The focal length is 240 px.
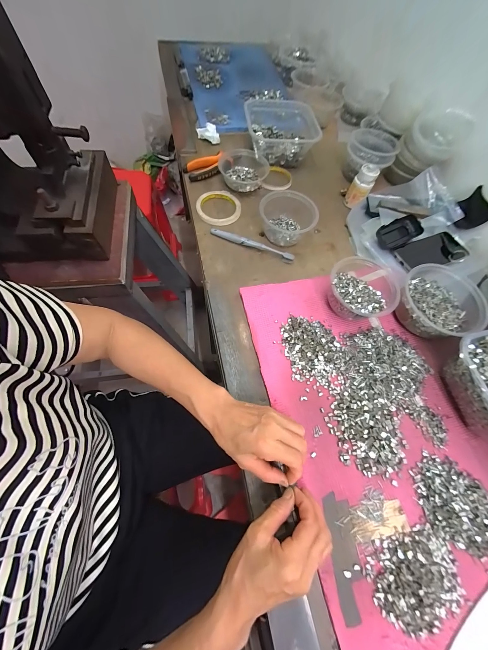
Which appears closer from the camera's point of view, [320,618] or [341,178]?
[320,618]

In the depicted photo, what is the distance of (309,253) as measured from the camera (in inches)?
19.73

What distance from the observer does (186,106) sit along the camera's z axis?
0.70 metres

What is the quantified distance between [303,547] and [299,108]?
2.804ft

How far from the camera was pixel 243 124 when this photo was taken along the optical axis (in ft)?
2.11

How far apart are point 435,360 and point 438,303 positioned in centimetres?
10.0

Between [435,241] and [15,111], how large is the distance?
2.506 feet

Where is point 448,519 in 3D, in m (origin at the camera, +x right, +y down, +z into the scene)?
(0.264, 0.250, 0.309)

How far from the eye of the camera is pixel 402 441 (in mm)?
356

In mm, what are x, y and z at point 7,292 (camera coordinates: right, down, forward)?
(-222, -30, 226)

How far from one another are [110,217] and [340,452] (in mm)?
565

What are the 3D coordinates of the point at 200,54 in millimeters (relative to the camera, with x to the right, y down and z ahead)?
(-136, -847, 751)

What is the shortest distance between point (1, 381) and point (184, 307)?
100.3cm

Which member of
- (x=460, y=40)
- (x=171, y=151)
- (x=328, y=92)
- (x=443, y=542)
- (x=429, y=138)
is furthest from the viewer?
(x=171, y=151)

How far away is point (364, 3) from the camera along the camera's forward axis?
0.68 m

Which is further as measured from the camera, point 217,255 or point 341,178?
point 341,178

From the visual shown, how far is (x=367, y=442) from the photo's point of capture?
1.136ft

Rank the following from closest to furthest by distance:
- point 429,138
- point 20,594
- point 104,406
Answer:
point 20,594 < point 104,406 < point 429,138

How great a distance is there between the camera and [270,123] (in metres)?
0.65

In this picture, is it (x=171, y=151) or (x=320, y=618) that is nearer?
(x=320, y=618)

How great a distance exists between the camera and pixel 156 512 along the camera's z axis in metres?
0.46

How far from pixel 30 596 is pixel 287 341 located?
0.38 metres

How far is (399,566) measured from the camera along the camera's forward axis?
290mm
